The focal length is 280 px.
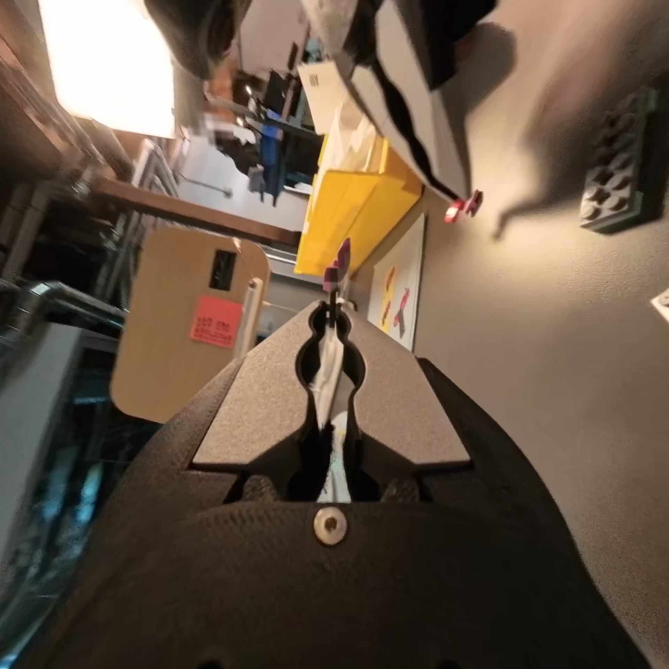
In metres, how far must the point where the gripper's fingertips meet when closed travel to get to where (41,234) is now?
3.884

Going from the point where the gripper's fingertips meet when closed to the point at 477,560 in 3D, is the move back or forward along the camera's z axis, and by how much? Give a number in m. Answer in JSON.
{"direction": "back", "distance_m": 0.106}

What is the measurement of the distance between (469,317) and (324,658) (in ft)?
0.569

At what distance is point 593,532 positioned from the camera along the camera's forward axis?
94mm

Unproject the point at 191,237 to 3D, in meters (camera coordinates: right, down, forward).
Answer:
(-0.253, -0.171, 0.497)

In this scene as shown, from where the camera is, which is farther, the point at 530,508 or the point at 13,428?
the point at 13,428

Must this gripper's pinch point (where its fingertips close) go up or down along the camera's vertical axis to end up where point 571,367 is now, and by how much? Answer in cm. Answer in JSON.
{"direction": "down", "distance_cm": 2.8}

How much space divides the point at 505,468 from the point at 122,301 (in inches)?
158.20

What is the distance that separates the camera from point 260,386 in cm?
8.5

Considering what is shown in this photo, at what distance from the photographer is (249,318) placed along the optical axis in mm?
468

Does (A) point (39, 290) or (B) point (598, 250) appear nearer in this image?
(B) point (598, 250)

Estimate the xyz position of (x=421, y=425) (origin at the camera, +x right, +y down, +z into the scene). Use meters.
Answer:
(0.023, 0.024, 0.073)

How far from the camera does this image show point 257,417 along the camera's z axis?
0.075m

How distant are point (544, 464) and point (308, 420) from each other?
0.105m

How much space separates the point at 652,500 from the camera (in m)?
0.082

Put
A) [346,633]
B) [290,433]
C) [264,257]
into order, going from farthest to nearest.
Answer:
1. [264,257]
2. [290,433]
3. [346,633]

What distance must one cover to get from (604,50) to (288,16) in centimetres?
671.7

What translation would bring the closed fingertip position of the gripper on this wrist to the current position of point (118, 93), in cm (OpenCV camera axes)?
(-46.4, -50.3, 45.2)

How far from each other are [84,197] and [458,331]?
332.2cm

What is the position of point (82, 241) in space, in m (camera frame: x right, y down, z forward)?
(-2.485, -0.917, 2.770)

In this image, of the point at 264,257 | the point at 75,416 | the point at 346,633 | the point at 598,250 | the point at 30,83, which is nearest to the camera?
the point at 346,633

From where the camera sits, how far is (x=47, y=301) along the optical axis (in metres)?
2.290

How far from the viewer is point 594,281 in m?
0.111

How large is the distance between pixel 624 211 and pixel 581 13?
5.21 inches

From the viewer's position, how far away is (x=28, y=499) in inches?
88.05

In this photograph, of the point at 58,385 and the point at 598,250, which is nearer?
the point at 598,250

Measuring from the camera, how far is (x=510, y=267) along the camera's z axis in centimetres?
15.4
